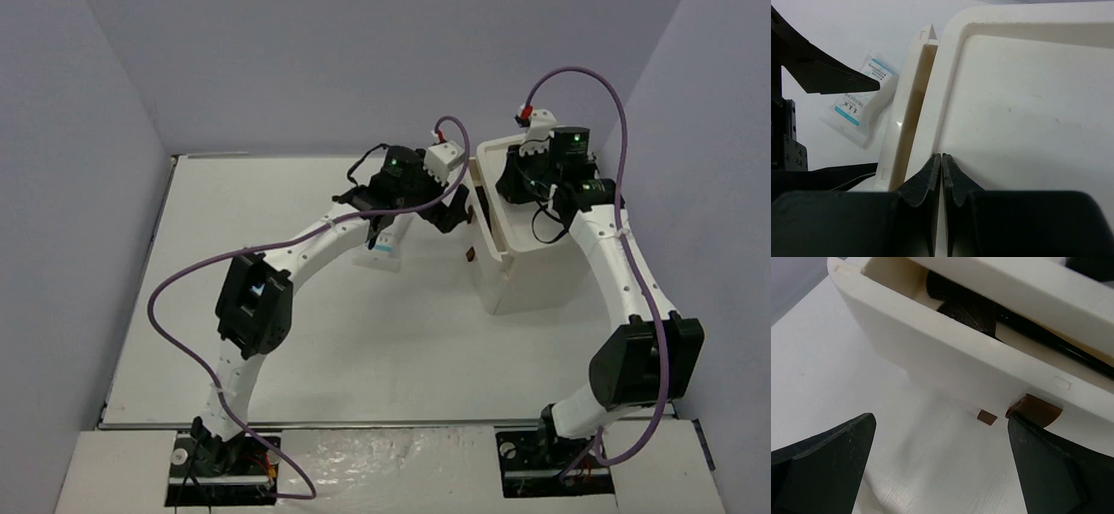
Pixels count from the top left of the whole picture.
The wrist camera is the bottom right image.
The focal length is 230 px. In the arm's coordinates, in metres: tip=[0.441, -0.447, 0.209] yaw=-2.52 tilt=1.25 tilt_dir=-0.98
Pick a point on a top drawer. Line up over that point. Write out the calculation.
Top drawer: at (941, 348)
Going straight down, the gripper lands at: (934, 450)
Offset right in the image ≈ -0.004 m
Offset up in the image ≈ 0.022 m
Image right, in the arm's axes = (cos(yaw), sin(yaw)) = (cos(-2.52), sin(-2.52)) = (-0.813, -0.582)
Image up, in the arm's axes = (-sin(yaw), cos(yaw)) = (0.582, -0.813)
Move = offset right × image right + offset up × image up = -0.004 × (-0.813, -0.582) + 0.022 × (0.582, -0.813) = (0.016, -0.016) m
Target = tip + move = (0.441, -0.447) + (0.016, -0.016) = (0.457, -0.463) m
Distance to move = √(0.016² + (-0.016)²) = 0.023 m
Lined up before moving (within 0.02 m)? 0.023 ≥ 0.02, so no
